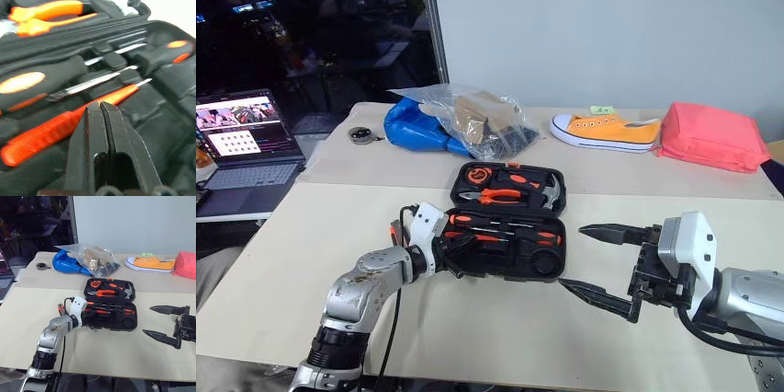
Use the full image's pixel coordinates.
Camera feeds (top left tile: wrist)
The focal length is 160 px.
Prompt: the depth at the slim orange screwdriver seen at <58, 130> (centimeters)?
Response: Around 9.5 cm.

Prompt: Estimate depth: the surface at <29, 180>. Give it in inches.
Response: Around 3.0 in.

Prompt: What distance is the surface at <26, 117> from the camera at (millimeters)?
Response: Around 103 mm.

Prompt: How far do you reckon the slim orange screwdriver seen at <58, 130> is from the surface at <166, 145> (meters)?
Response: Around 0.080 m.

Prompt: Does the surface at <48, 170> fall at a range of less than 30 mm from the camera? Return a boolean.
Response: False

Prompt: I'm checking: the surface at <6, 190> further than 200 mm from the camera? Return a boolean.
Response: False

